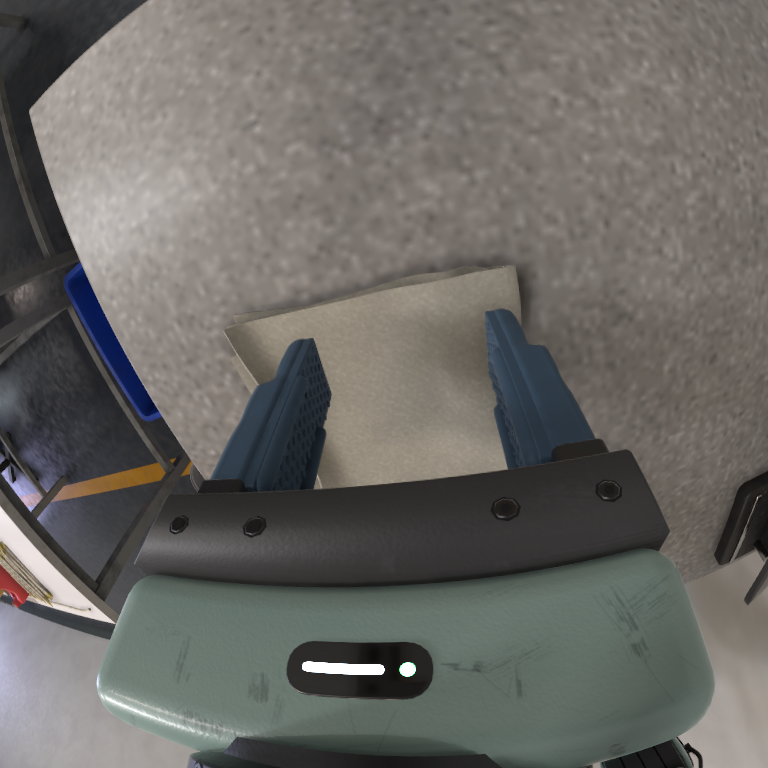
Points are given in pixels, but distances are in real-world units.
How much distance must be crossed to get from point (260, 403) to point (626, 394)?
203 mm

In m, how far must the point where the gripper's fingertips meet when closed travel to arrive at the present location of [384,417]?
0.074

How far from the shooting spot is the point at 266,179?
166 mm

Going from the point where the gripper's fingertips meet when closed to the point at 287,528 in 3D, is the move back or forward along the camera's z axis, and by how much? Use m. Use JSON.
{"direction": "back", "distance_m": 0.089}

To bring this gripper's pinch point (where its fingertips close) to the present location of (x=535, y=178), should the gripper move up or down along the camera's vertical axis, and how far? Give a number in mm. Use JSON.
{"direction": "up", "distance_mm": 83}

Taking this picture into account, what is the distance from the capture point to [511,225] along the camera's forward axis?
16.9 centimetres

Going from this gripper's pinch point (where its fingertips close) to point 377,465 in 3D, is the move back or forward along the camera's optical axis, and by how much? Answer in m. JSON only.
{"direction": "forward", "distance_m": 0.085}

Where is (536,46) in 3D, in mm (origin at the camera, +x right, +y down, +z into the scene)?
(69, -153, 124)

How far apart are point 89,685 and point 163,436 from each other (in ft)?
11.102

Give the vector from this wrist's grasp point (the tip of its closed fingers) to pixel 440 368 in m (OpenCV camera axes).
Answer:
(0.020, 0.004, 0.042)

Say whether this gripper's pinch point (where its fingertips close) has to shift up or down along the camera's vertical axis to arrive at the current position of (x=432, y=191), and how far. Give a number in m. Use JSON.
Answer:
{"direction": "up", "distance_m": 0.076}

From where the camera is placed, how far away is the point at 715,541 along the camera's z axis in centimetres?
27.3

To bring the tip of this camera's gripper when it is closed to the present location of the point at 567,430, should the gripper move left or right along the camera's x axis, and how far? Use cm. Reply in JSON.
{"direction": "right", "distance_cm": 3.3}

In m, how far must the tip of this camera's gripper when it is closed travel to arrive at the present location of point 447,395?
0.059

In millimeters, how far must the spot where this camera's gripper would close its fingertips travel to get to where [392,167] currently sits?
87

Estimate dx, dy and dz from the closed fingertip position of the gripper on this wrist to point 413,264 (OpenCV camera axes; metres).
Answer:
(0.006, -0.046, 0.029)

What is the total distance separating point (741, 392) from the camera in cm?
19.7

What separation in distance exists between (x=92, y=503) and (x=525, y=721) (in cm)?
242.2

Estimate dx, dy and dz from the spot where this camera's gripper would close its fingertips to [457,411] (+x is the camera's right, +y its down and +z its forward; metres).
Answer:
(0.031, 0.026, 0.052)

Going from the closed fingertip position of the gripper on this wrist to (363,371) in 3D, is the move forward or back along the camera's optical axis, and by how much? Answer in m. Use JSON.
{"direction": "forward", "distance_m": 0.054}
